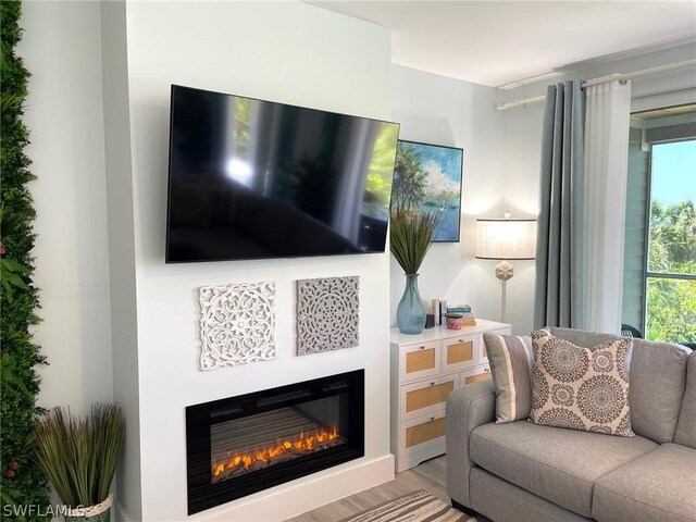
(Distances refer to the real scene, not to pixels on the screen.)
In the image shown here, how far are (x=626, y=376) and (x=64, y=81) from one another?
9.63 ft

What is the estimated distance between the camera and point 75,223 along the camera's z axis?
235cm

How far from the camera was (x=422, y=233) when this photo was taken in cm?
323

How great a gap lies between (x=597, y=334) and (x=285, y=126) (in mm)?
1905

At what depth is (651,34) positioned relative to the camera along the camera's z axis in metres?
2.96

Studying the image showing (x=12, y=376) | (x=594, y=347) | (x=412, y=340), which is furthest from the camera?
(x=412, y=340)

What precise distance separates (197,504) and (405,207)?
7.19ft

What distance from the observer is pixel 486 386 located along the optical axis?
2.63 metres

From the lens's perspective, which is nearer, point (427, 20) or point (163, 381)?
point (163, 381)

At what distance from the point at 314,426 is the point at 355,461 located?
32cm

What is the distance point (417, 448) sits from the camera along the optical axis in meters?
3.14

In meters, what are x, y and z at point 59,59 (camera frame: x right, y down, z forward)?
(-1.30, -0.91, 2.27)

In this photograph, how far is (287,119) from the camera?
2.30 meters

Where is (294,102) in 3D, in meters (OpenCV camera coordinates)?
(-0.27, -0.79, 2.51)

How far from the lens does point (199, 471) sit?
7.68 ft

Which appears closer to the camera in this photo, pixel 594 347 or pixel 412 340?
pixel 594 347

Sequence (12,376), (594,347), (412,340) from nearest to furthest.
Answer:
(12,376) < (594,347) < (412,340)

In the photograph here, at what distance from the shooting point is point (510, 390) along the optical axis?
2.52m

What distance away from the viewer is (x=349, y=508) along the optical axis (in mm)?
2676

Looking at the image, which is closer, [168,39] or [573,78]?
[168,39]

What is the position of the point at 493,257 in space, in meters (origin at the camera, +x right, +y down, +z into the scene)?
(1.07, -0.03, 3.75)

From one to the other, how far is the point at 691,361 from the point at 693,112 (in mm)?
1729

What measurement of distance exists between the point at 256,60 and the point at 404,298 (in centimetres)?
168
